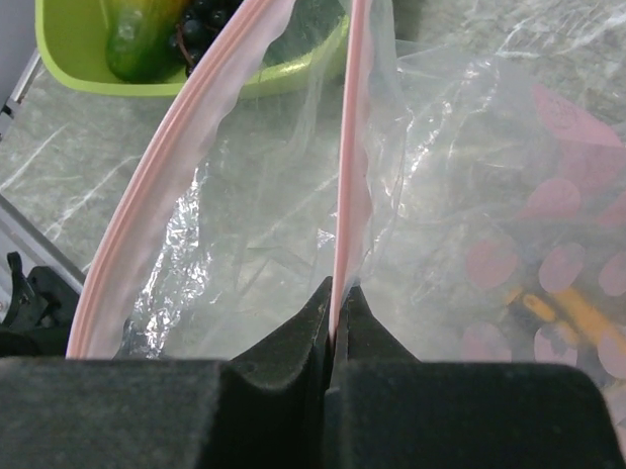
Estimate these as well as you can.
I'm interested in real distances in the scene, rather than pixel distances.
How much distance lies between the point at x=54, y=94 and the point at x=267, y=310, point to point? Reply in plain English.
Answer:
The actual distance between the point at x=54, y=94 and the point at x=267, y=310 is close to 32.2 centimeters.
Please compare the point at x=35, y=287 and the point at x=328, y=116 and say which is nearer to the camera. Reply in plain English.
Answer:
For the point at x=35, y=287 versus the point at x=328, y=116, closer to the camera is the point at x=328, y=116.
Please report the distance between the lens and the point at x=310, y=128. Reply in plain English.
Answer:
Looking through the camera, the point at x=310, y=128 is about 36.1 centimeters away.
